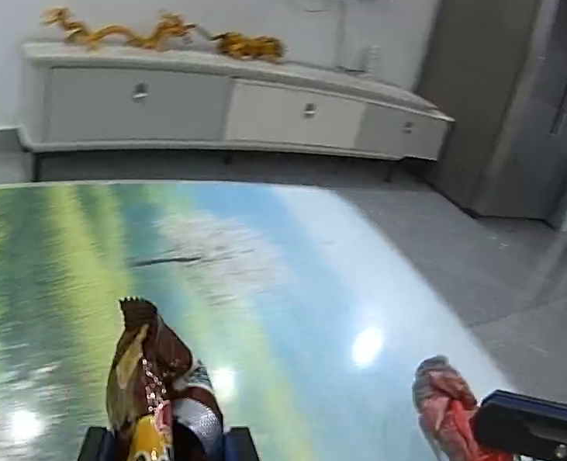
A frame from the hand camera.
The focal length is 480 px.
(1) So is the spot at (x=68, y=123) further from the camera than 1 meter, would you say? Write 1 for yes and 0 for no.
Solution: 1
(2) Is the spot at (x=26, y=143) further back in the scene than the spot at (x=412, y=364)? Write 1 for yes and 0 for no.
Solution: 1
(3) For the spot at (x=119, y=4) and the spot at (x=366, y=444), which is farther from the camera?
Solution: spot at (x=119, y=4)
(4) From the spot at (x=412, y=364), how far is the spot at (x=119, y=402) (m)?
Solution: 0.26
